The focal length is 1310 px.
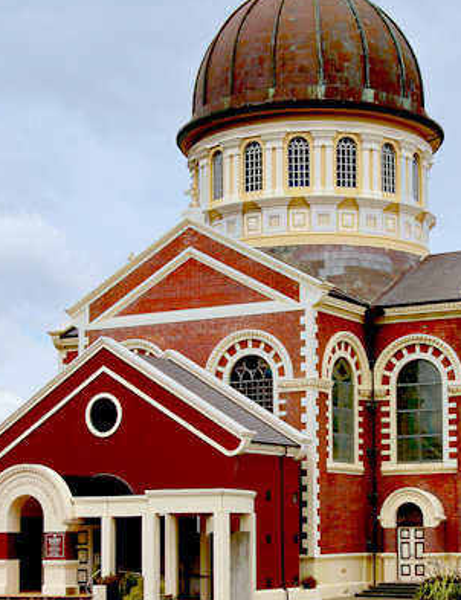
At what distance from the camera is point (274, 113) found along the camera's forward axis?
154ft

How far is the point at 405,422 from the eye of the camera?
42.3 meters

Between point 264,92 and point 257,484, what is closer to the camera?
point 257,484

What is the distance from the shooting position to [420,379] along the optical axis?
4223 centimetres

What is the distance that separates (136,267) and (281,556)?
12.0 metres

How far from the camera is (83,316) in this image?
46.3m

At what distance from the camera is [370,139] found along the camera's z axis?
47231 mm

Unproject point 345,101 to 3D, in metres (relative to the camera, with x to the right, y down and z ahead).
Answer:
(4.08, -7.03, 46.40)

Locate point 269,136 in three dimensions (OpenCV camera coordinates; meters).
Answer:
(1.40, -5.87, 47.20)

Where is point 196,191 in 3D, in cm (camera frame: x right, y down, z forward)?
(-129, -409, 4966)

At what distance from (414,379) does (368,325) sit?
2414 mm

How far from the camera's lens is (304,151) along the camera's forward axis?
154ft

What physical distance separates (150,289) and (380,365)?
27.0 feet

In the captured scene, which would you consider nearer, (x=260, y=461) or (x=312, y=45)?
(x=260, y=461)

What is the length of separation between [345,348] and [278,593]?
8.68m

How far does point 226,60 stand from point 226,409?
16242mm

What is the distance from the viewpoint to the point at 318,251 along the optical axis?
152 feet

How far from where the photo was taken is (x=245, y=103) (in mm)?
47466

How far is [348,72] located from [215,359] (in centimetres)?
1202

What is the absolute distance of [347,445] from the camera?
138 ft

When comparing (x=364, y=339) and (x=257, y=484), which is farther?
(x=364, y=339)
